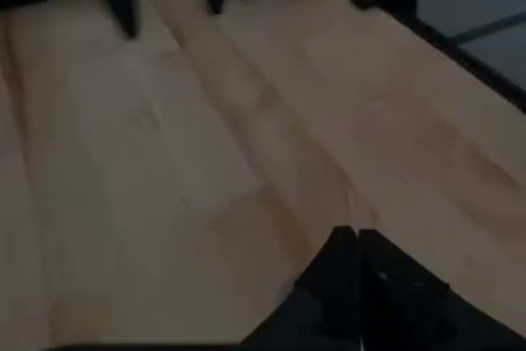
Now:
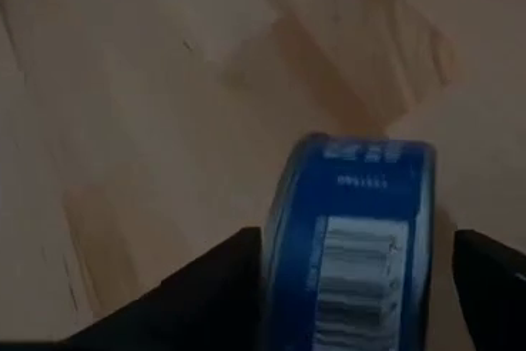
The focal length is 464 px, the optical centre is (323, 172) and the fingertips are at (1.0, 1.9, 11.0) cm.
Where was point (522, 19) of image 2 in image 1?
[432, 209]
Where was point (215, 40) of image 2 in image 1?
[205, 198]
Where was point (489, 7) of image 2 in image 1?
[411, 198]
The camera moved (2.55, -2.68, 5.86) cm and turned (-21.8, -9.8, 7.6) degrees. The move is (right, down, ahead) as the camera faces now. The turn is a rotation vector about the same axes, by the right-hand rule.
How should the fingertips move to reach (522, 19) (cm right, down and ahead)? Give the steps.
Match in image 1: (432, 209)
Lens distortion: small, but there's too little parallax to triangulate reliably
Estimated depth: about 19.5 cm
Right of the camera = (x - centre x) * depth / focal length = (522 - 323) * 19.5 / 464 = 8.4 cm
Down from the camera = (y - centre y) * depth / focal length = (19 - 172) * 19.5 / 464 = -6.4 cm
From the fingertips = (right, down, depth) - fingertips = (8.4, -6.4, 19.5) - (1.0, 1.9, 11.0) = (7.4, -8.3, 8.5) cm
Between the fingers? no
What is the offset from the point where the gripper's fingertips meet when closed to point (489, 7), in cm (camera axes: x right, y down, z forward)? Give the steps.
Match in image 1: (411, 198)
Lens distortion: small, but there's too little parallax to triangulate reliably
Estimated depth: about 20.0 cm
Right of the camera = (x - centre x) * depth / focal length = (489 - 323) * 20.0 / 464 = 7.2 cm
Down from the camera = (y - centre y) * depth / focal length = (7 - 172) * 20.0 / 464 = -7.1 cm
From the fingertips = (right, down, depth) - fingertips = (7.2, -7.1, 20.0) - (1.0, 1.9, 11.0) = (6.2, -9.0, 9.0) cm
Between the fingers? no
